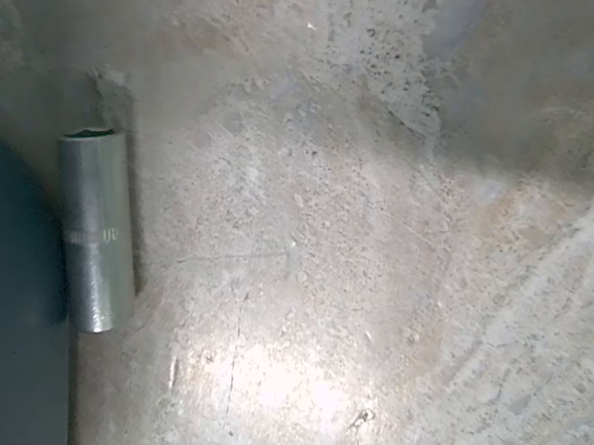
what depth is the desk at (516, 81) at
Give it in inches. Approximately 5 in.
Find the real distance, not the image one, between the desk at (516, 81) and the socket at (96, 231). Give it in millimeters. I'd say 105 mm.
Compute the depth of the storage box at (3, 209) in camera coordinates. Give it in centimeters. Roughly 13 cm.
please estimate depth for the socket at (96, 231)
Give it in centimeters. 14 cm, roughly.
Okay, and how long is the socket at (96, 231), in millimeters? Around 47 mm long.
